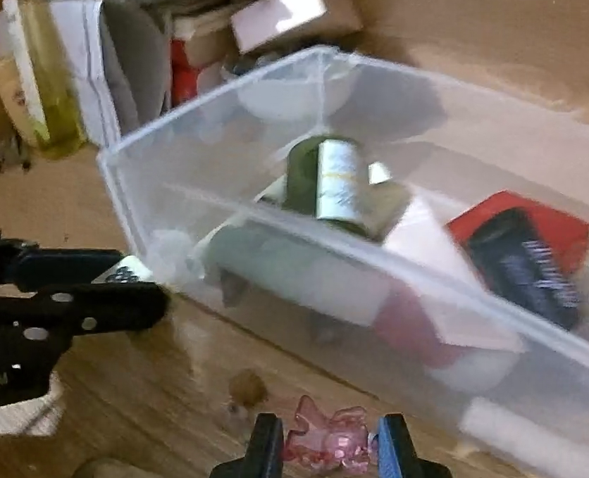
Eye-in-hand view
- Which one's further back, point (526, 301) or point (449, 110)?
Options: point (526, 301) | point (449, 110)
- point (449, 110)
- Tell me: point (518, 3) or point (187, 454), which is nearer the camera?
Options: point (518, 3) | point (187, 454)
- point (187, 454)
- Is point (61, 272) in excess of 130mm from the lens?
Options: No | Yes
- Yes
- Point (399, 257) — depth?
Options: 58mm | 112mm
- 112mm
